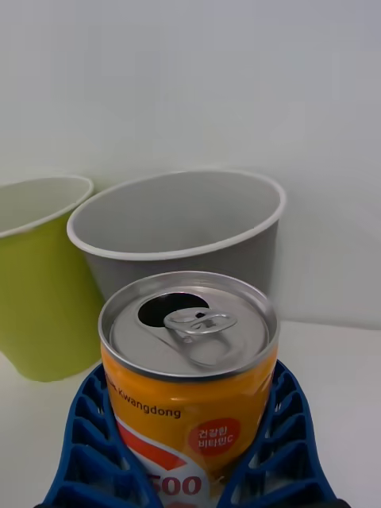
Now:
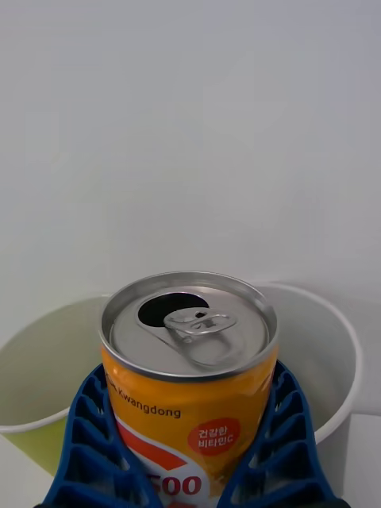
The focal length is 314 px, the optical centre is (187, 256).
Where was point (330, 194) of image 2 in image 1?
[287, 74]
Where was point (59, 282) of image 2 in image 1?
[20, 163]
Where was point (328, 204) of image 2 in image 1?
[284, 85]
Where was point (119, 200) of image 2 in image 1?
[86, 67]
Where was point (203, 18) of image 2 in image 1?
out of view
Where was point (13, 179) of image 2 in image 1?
out of view
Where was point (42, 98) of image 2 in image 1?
out of view
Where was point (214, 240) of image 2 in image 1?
[174, 121]
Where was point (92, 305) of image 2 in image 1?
[49, 185]
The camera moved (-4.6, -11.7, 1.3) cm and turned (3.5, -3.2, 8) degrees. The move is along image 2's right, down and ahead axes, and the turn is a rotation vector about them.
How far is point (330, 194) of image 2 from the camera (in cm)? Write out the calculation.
In image 1: (287, 74)
Lens distortion: small
With the camera's turn undone = (287, 74) rotated by (-3.5, 3.2, -8) degrees = (278, 83)
Shift in y = 83 - 194 = -111 px
Pixels from centre = 83 - 256 = -173 px
Depth = (focal length * move down - pixels from centre * move ahead) / shift = (314 * (-11.7) - (-173) * 1.3) / (-111) = (-3673.8 - (-224.9)) / (-111) = -3448.9 / (-111) = 31.1 cm
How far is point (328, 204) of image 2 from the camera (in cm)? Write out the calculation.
In image 1: (284, 85)
Lens distortion: small
With the camera's turn undone = (284, 85) rotated by (-3.5, 3.2, -8) degrees = (277, 94)
Shift in y = 94 - 204 = -110 px
Pixels from centre = 94 - 256 = -162 px
Depth = (focal length * move down - pixels from centre * move ahead) / shift = (314 * (-11.7) - (-162) * 1.3) / (-110) = (-3673.8 - (-210.6)) / (-110) = -3463.2 / (-110) = 31.5 cm
